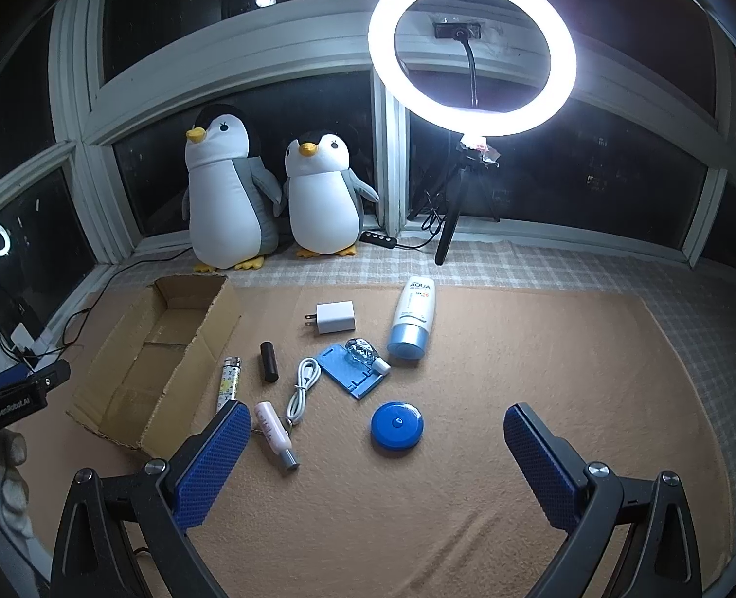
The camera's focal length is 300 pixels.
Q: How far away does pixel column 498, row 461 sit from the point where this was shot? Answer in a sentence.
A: Looking through the camera, pixel column 498, row 461 is about 234 millimetres away.
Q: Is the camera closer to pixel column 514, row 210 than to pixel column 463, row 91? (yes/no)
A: no
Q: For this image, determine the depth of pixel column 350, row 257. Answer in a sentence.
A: Seen from the camera, pixel column 350, row 257 lies at a depth of 517 millimetres.
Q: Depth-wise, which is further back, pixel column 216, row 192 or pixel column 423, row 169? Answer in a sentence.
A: Ranking pixel column 216, row 192 and pixel column 423, row 169 by depth, the farther comes out as pixel column 423, row 169.
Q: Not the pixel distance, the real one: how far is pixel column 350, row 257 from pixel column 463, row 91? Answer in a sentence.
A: Pixel column 350, row 257 and pixel column 463, row 91 are 349 millimetres apart.
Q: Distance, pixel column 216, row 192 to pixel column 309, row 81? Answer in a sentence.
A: The real-world distance between pixel column 216, row 192 and pixel column 309, row 81 is approximately 255 millimetres.
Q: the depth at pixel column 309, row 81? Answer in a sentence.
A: From the lens, pixel column 309, row 81 is about 422 millimetres away.
